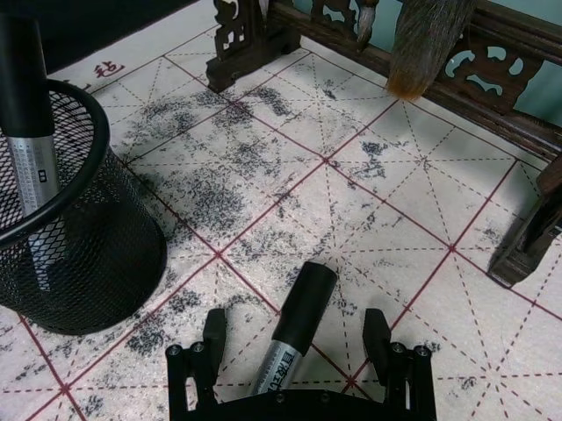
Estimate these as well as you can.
**Question:** camera to point column 82, row 304 distance pls
In cm, please. Leave out the unit.
**Answer:** 16.0

**Question:** Tell me if point column 97, row 222 is farther away than the marker near column 299, row 307.
**Answer:** No

**Question:** Find the real distance, not the image one, between the marker near column 299, row 307 and point column 82, row 311. In cm, please. Leave out the unit.
**Answer:** 10.4

**Question:** point column 179, row 75 or point column 553, row 224 nearer to camera
**Answer:** point column 553, row 224

**Question:** What's the front-to-back distance from point column 76, row 213 to point column 160, row 259, relative to the camera (cm)? Leave out the unit.
**Answer:** 7.4

